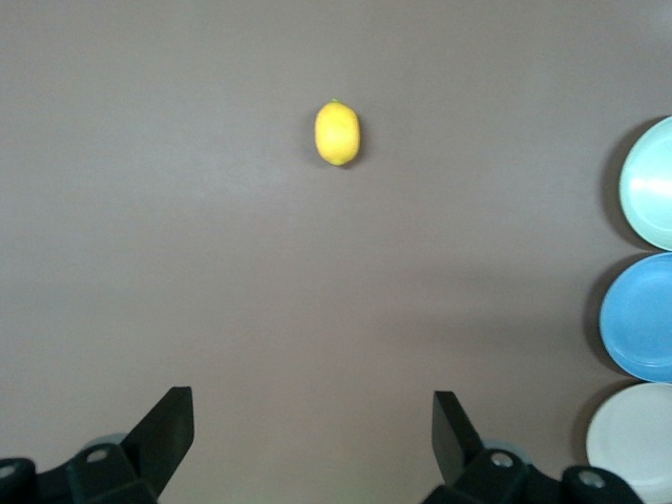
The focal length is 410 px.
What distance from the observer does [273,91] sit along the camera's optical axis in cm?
60.1

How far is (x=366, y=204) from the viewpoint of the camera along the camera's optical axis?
24.25 inches

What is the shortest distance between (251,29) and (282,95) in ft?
0.339

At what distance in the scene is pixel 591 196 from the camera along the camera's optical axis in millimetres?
602

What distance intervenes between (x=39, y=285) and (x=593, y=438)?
0.917 meters

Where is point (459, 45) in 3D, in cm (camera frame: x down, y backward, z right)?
(-30.5, -58.4, 17.4)

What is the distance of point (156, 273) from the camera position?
2.098 ft

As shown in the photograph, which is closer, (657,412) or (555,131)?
(555,131)

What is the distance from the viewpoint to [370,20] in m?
0.585

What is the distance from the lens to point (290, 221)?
623 mm

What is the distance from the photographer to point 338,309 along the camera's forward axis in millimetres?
636

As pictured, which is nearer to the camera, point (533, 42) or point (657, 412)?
point (533, 42)

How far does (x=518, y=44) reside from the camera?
0.581 metres

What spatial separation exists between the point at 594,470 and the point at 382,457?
2.062ft

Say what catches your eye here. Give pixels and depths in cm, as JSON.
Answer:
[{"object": "yellow lemon", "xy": [338, 133], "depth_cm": 55.2}]

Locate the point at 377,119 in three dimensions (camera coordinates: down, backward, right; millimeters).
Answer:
(-203, -601, 56)

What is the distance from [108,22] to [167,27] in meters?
0.088
